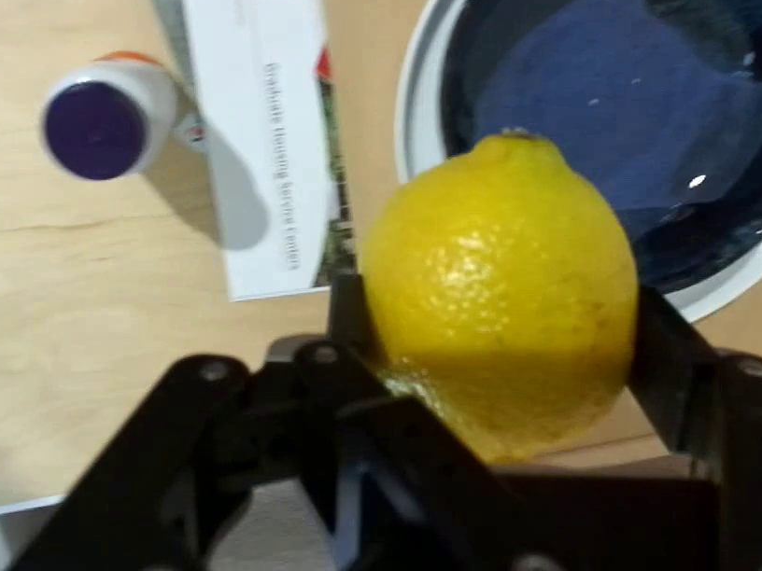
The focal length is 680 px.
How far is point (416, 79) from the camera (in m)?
0.343
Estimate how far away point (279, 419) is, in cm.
11.4
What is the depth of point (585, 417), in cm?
15.4
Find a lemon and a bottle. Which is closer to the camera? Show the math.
Lemon: at (495, 252), depth ≈ 14.5 cm
Bottle: at (118, 105), depth ≈ 27.5 cm
Comparison: 14.5 < 27.5
Closer: lemon
